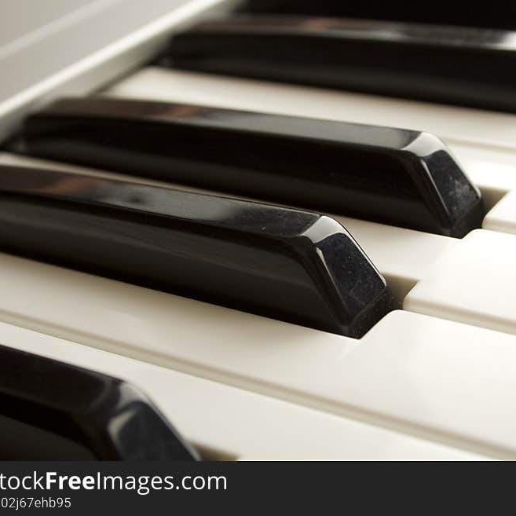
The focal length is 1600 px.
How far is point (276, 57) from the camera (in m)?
0.312
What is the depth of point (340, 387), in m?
0.219
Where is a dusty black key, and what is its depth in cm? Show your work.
Position in the image: (268, 160)
Edges: (26, 122), (478, 192)
Apparent span = sqrt((478 - 26)**2 + (192 - 122)**2) = 457 px
Physical span ~ 7.6 cm
Distance = focal length * physical span / apparent span = 1600 * 7.6 / 457 = 26.6 cm
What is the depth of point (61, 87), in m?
0.305
